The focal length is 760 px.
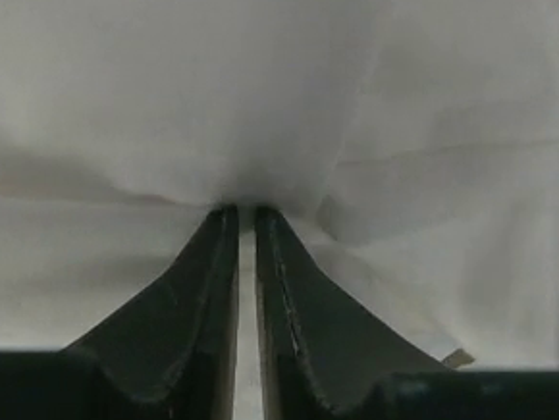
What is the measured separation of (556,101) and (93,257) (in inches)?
3.63

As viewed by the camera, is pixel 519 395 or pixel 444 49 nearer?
pixel 519 395

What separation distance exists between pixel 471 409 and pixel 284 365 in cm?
4.6

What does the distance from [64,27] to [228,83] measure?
0.090 feet

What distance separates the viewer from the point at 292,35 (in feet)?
0.383

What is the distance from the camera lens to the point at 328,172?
141 millimetres

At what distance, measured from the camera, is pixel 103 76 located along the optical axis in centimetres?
11.8

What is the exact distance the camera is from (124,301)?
0.163m

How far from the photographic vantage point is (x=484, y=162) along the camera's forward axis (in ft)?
0.468

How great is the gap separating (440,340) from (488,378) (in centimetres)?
15.6

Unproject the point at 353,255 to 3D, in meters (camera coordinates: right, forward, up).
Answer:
(0.015, 0.158, -0.009)

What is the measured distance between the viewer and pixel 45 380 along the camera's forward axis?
34 mm

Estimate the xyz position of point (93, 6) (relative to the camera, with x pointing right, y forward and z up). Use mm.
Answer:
(-28, 109, 30)

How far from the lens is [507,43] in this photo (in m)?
0.122

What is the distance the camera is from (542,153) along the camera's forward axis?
0.142 metres

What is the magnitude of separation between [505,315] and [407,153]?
0.199 feet

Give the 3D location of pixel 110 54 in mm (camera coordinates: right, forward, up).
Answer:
(-26, 116, 24)

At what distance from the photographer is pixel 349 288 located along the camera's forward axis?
166mm

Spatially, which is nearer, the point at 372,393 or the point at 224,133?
the point at 372,393

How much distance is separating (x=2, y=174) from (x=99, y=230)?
2.2 cm
